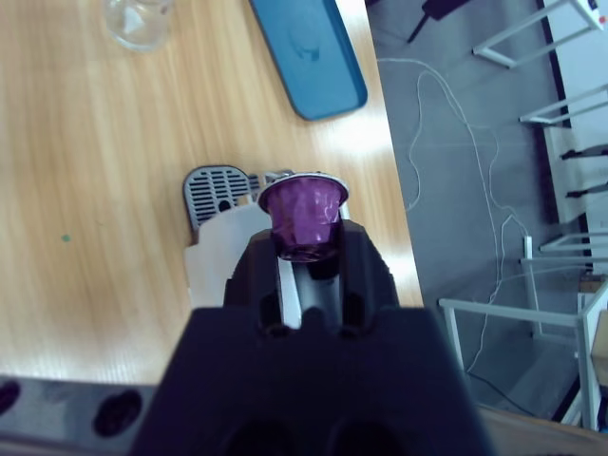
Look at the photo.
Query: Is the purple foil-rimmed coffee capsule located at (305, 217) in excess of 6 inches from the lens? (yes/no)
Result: No
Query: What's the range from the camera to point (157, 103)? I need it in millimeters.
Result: The camera is separated from point (157, 103) by 342 millimeters.
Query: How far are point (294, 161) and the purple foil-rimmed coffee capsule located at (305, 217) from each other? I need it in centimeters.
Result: Point (294, 161) and the purple foil-rimmed coffee capsule located at (305, 217) are 35.0 centimeters apart.
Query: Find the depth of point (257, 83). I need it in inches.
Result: Point (257, 83) is at a depth of 16.6 inches.
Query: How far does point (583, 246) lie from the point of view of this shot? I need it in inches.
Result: Relative to the camera, point (583, 246) sits at a depth of 103.7 inches.
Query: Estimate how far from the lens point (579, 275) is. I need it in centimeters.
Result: Relative to the camera, point (579, 275) sits at a depth of 294.3 centimeters.
